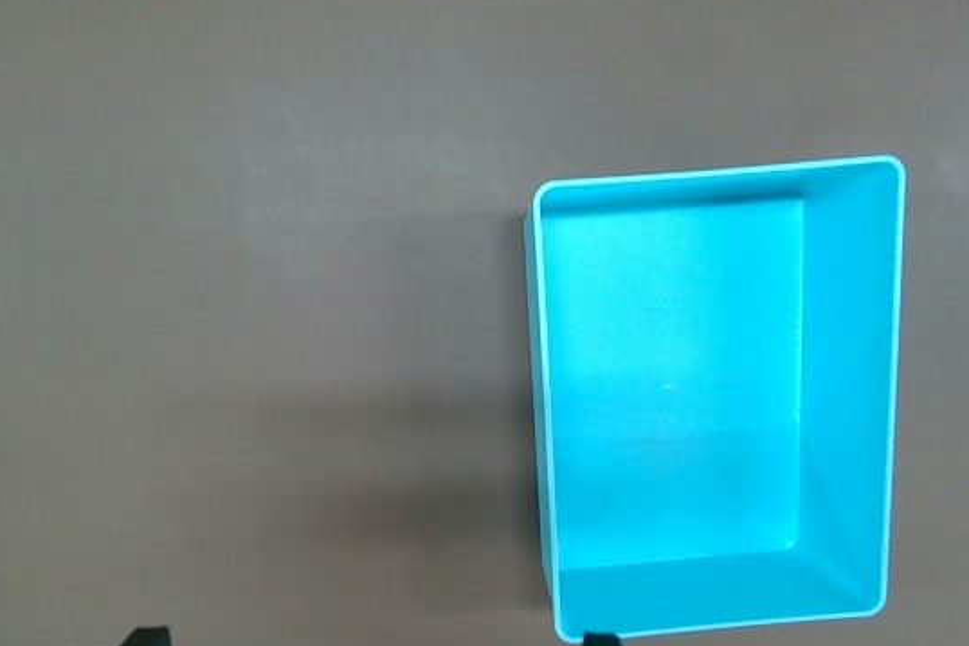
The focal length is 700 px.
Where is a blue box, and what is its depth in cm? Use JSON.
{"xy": [715, 308], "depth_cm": 55.6}
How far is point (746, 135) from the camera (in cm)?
53.3
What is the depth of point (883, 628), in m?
0.611
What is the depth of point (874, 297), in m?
0.475
